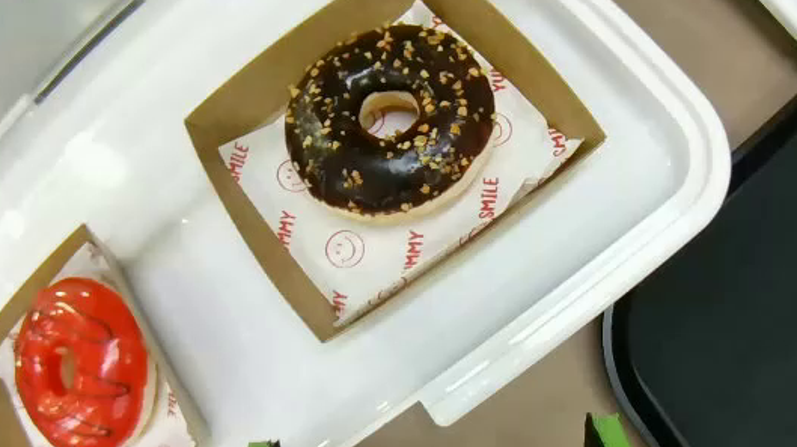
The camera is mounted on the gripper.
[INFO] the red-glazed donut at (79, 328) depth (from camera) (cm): 23.2
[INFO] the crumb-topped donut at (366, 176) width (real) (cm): 8.8
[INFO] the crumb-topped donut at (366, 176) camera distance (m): 0.214
